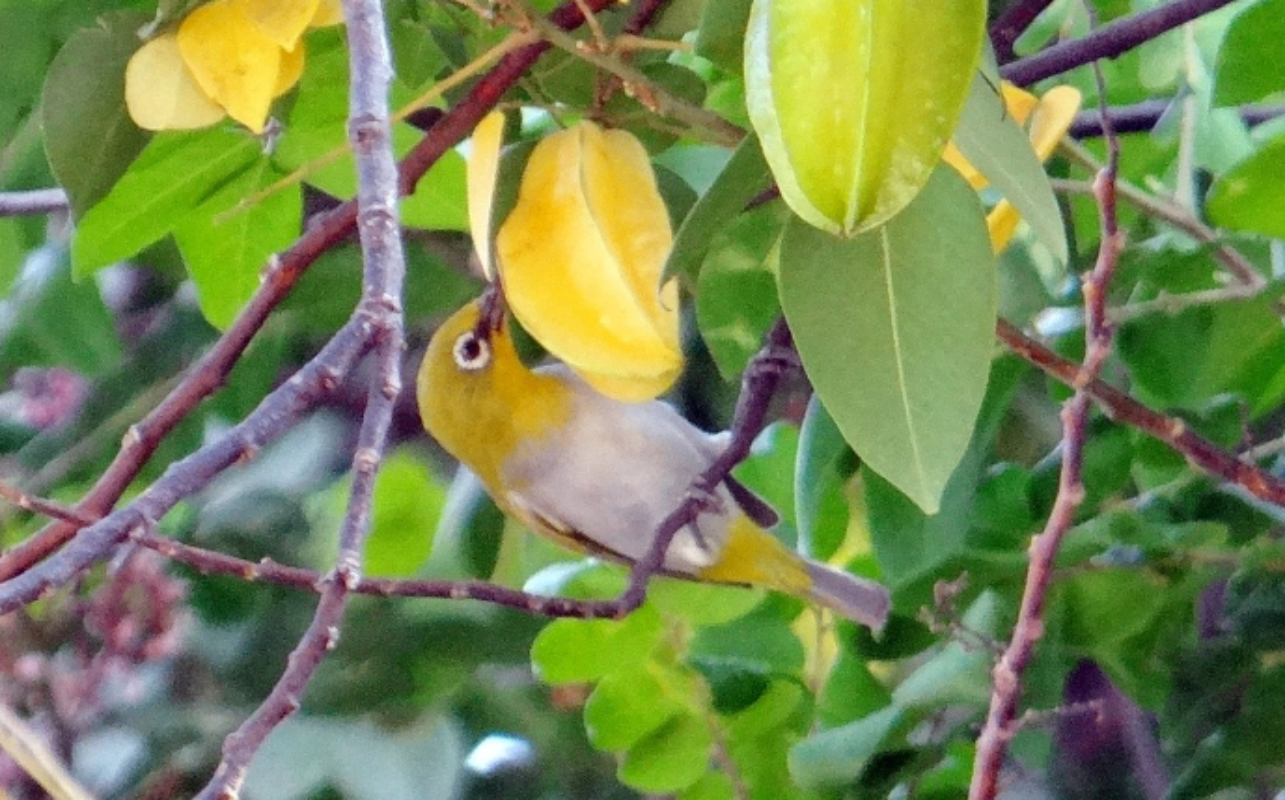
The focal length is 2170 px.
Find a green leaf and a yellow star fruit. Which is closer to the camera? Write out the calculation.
Green leaf: at (899, 331), depth ≈ 37.8 cm
Yellow star fruit: at (594, 260), depth ≈ 41.9 cm
Depths: 37.8 < 41.9
Closer: green leaf
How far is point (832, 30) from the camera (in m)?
0.32
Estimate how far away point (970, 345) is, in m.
0.38
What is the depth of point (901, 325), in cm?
37.8
